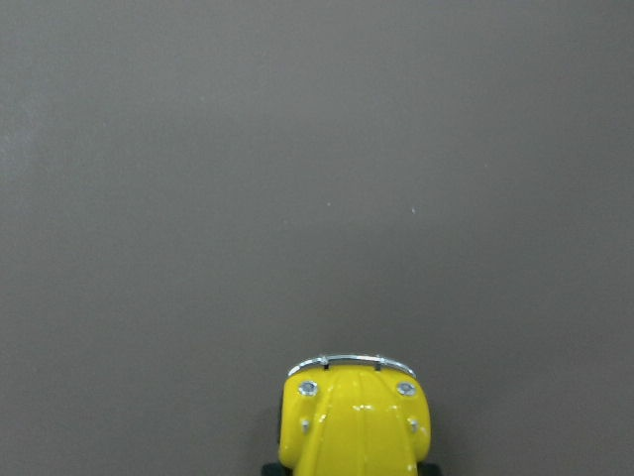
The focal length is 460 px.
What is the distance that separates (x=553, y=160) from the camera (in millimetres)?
220

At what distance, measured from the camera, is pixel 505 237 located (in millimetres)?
207

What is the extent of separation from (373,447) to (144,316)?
10.4cm

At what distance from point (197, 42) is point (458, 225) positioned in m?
0.147

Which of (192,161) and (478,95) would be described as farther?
(478,95)

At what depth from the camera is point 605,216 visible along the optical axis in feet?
0.708

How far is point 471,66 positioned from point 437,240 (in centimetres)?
9.3

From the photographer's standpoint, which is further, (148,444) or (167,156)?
(167,156)

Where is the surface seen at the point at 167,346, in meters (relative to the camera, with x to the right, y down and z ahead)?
(-0.058, 0.042, 0.180)

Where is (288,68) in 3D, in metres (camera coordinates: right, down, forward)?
(-0.013, -0.081, 0.217)

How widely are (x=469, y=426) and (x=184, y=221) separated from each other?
143 mm

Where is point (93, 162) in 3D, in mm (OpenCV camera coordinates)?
(-95, -33, 195)

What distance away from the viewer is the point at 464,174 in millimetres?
213

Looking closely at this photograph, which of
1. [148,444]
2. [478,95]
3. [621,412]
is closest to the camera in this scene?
[148,444]

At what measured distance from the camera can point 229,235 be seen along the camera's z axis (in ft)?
0.636

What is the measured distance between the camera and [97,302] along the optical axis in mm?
181

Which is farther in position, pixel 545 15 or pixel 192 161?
pixel 545 15

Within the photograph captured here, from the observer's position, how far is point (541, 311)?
0.200 m

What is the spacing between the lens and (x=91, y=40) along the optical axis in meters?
0.209

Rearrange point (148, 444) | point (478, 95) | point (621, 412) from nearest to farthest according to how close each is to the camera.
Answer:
1. point (148, 444)
2. point (621, 412)
3. point (478, 95)

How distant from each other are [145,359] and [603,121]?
24.1cm

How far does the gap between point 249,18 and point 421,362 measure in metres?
0.177

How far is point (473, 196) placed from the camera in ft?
0.691
